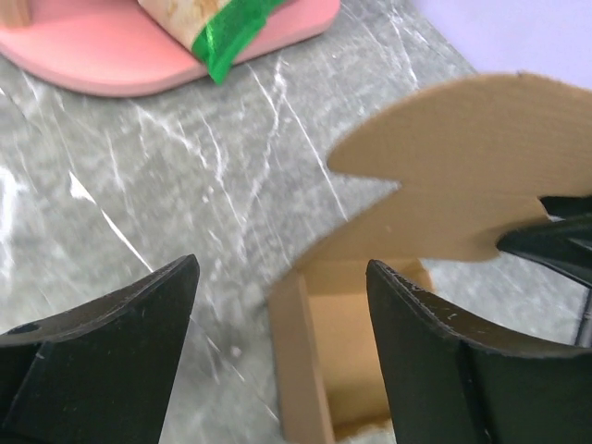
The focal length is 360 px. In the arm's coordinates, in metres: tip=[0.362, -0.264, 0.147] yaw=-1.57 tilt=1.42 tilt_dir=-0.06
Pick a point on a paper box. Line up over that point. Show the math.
Paper box: pixel (477, 147)
Where the gripper would land: (217, 336)
Gap right in the picture ≈ 0.054 m
Gap up in the picture ≈ 0.033 m
Picture right, in the arm's axes = (cos(yaw), sin(yaw)) = (cos(-1.57), sin(-1.57)) = (0.001, -1.000)
Picture up, in the arm's axes = (-sin(yaw), cos(yaw)) = (1.000, 0.001)
Move = gap right × picture right + gap up × picture up = 0.054 × (0.001, -1.000) + 0.033 × (1.000, 0.001) = (0.033, -0.054) m
Target = tip + move = (0.362, -0.264) + (0.033, -0.054) = (0.395, -0.318) m
Length of the move = √(0.033² + (-0.054)²) = 0.063 m
Lined up before moving (within 0.02 m)? 0.063 ≥ 0.02, so no
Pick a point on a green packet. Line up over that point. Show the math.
Green packet: pixel (215, 28)
Where the gripper would land: (217, 336)
Gap right in the picture ≈ -0.045 m
Gap up in the picture ≈ 0.224 m
Picture right, in the arm's axes = (cos(yaw), sin(yaw)) = (cos(-1.57), sin(-1.57)) = (0.001, -1.000)
Picture up, in the arm's axes = (-sin(yaw), cos(yaw)) = (1.000, 0.001)
Move = gap right × picture right + gap up × picture up = -0.045 × (0.001, -1.000) + 0.224 × (1.000, 0.001) = (0.224, 0.045) m
Target = tip + move = (0.362, -0.264) + (0.224, 0.045) = (0.586, -0.219) m
Length of the move = √(0.224² + 0.045²) = 0.228 m
Lined up before moving (within 0.02 m)? 0.228 ≥ 0.02, so no
